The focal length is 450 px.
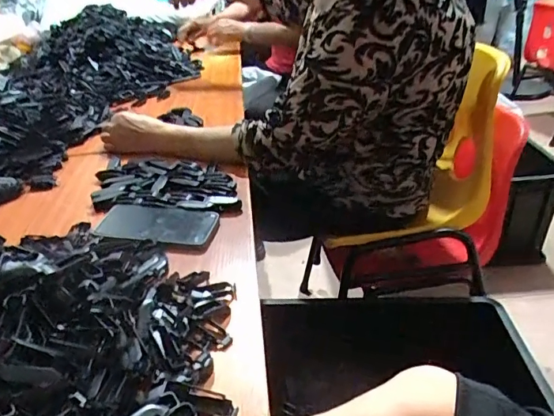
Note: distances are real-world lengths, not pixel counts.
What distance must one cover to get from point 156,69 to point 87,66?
0.624 ft

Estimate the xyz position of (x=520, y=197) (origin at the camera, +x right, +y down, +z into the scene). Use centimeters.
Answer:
(68.1, -3.0, 132.1)

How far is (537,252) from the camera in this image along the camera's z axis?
4.722ft

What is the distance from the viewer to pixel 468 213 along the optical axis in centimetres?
91.5

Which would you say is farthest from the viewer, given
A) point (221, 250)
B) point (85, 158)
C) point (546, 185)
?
point (546, 185)

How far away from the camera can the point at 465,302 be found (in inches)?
34.80

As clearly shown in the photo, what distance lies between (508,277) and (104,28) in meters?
1.39

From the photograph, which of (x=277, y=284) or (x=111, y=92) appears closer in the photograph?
(x=111, y=92)

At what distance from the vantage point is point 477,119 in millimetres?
1000

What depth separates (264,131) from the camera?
73.6cm

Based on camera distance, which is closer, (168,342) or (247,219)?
(168,342)

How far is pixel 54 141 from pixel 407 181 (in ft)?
2.18

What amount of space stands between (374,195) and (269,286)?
0.67 meters

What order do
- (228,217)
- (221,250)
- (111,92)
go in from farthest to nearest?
1. (111,92)
2. (228,217)
3. (221,250)

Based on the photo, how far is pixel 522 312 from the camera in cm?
130.0

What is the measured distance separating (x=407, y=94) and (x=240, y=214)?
35.9 cm

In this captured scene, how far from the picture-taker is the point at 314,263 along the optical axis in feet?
4.46

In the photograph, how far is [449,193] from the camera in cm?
99.2

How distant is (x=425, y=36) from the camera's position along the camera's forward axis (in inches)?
28.58

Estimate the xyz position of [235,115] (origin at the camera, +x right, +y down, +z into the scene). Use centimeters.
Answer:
(-9.2, -20.1, 98.7)

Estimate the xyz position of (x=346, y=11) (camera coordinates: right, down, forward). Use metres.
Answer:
(0.099, -0.280, 0.657)
